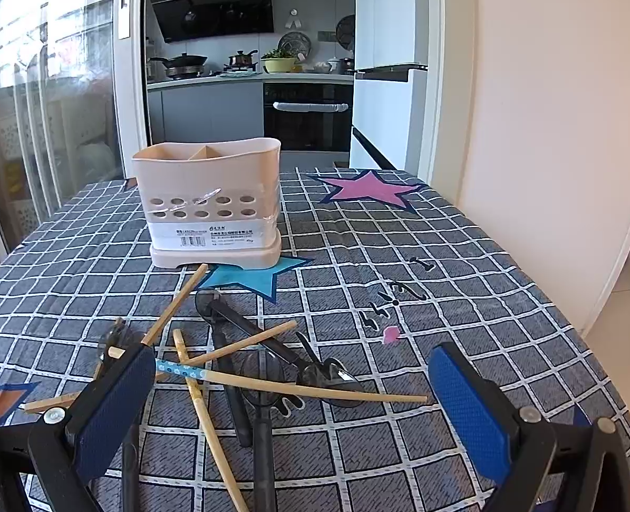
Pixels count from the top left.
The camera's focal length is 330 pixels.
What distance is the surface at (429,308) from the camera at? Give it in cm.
30.5 centimeters
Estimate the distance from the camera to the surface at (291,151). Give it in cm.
205.8 centimeters
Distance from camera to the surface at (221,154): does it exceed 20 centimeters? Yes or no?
Yes
